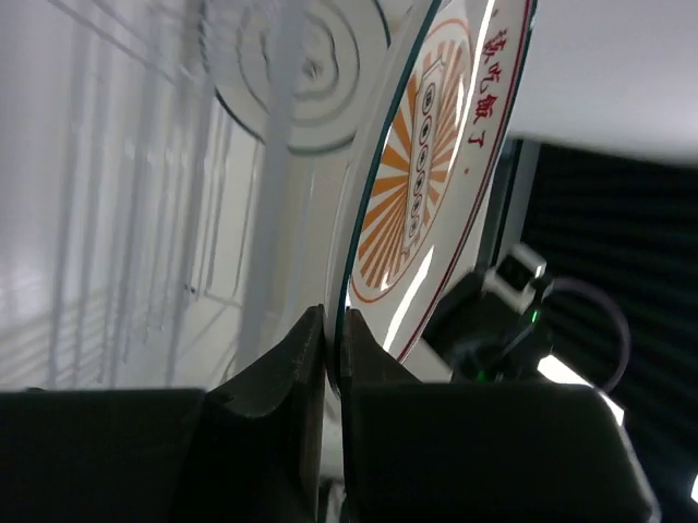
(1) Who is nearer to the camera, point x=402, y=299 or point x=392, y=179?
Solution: Point x=392, y=179
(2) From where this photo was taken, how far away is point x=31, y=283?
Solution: Approximately 205 mm
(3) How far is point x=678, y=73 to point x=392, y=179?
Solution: Approximately 779 mm
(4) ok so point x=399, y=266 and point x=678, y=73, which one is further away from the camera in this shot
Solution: Point x=678, y=73
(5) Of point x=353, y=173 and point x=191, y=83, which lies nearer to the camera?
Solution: Point x=353, y=173
